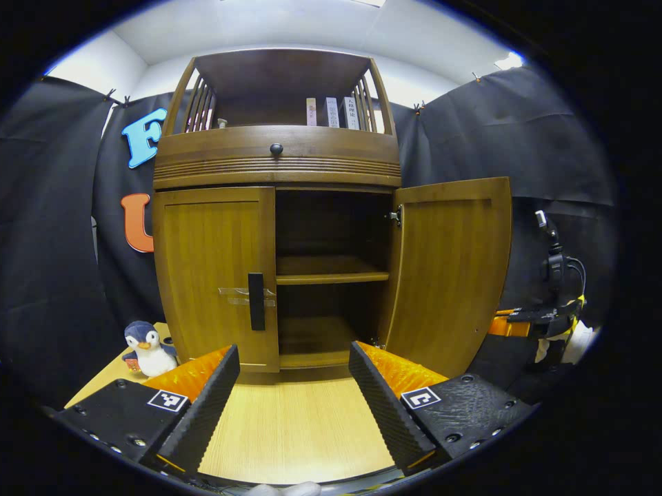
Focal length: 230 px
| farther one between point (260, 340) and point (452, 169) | point (452, 169) |
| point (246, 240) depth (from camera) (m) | 0.398 |
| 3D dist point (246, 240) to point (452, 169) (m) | 1.036 |
